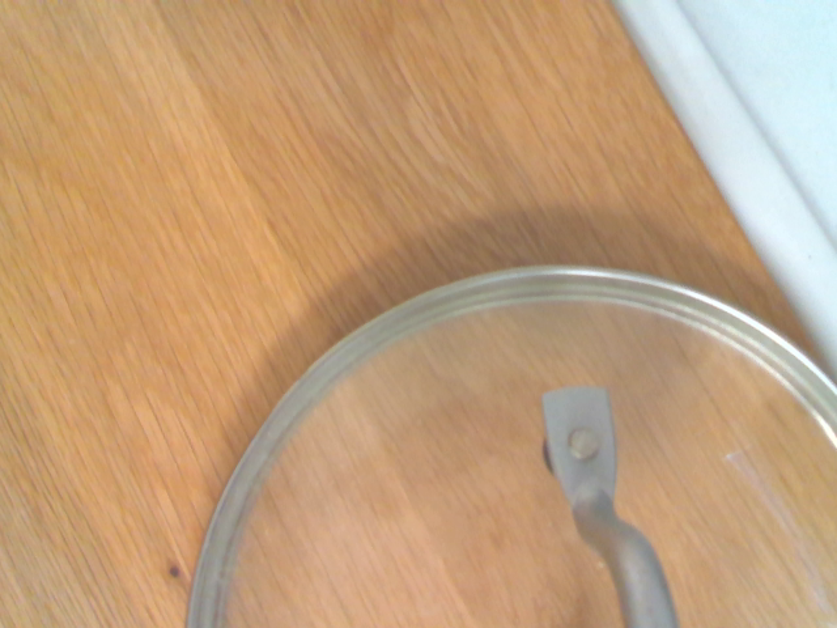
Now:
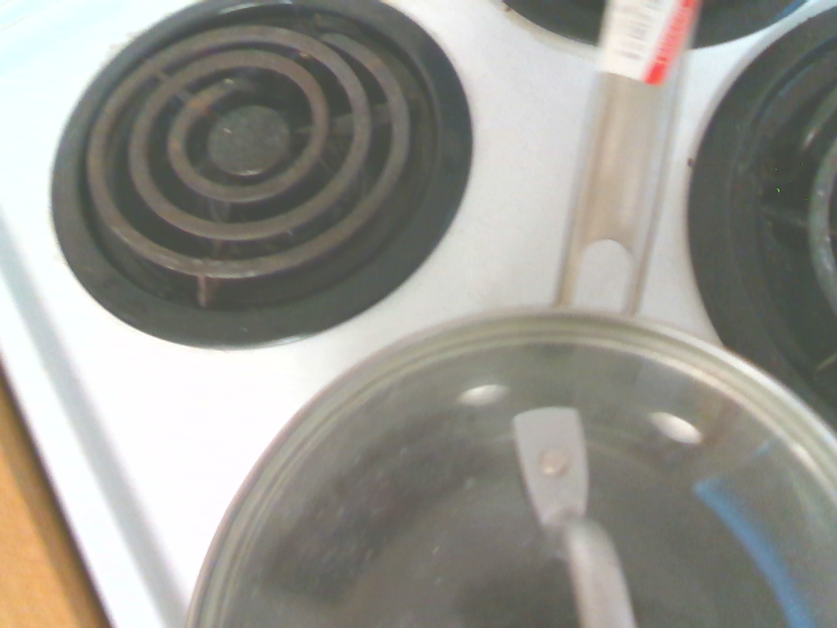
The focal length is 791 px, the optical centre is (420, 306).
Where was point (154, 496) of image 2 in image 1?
[806, 148]
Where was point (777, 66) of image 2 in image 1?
out of view
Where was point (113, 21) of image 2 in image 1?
out of view
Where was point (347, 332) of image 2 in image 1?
out of view
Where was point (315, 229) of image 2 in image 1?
out of view
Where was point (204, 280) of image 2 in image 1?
out of view
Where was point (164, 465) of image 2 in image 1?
[812, 107]
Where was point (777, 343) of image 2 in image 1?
out of view
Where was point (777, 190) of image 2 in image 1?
out of view
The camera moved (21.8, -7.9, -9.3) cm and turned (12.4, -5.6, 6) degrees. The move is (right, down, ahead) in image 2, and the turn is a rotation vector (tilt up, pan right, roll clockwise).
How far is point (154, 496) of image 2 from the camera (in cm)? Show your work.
Same point in image 1: (806, 148)
Lens distortion: small
Without the rotation = (806, 148) rotated by (-12.4, 5.6, -6) degrees = (885, 273)
Shift in x = 885 - 154 = 731 px
Pixels from centre = 885 - 420 = 465 px
Depth = (focal length * move right - pixels from centre * move ahead) / shift = (791 * 21.8 - 465 * (-9.3)) / 731 = (17243.8 - (-4324.5)) / 731 = 21568.3 / 731 = 29.5 cm
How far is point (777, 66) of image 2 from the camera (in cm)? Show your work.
Same point in image 1: out of view, so can't triangulate
Depth: about 33.7 cm
